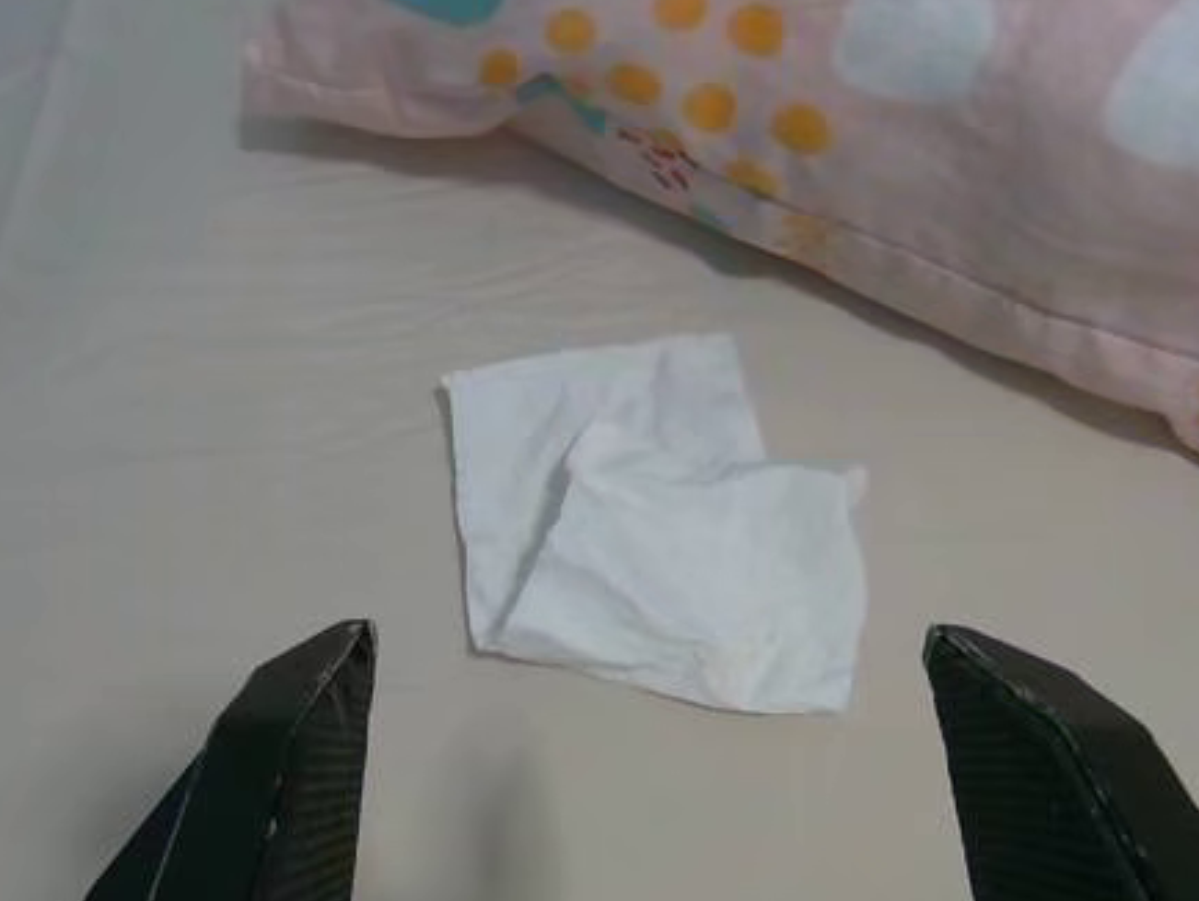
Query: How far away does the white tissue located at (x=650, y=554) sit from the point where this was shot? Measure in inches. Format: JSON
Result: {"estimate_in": 12.6}
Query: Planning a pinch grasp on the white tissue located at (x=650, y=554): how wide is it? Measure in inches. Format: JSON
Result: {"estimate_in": 4.5}
